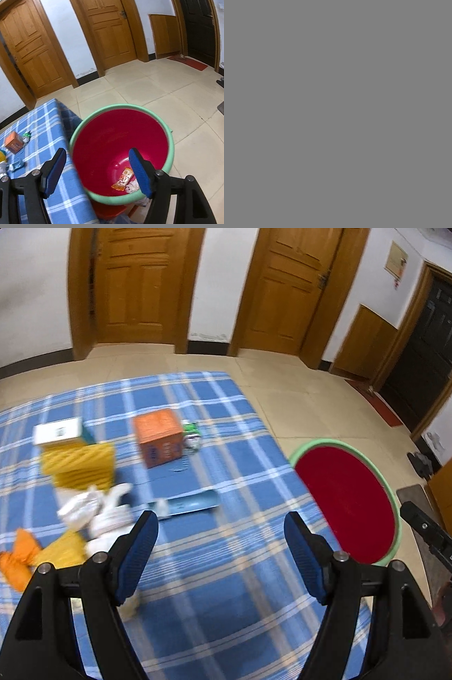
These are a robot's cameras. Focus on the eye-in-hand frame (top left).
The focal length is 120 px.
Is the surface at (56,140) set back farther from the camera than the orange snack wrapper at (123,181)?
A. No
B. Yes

A

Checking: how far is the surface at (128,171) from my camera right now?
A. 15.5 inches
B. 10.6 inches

A

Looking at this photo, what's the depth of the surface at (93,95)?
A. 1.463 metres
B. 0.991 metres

A

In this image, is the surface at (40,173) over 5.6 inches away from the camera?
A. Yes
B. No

B

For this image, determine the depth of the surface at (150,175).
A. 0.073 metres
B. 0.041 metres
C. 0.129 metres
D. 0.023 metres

A

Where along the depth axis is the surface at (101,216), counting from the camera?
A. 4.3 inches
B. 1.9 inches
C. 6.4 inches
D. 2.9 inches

C

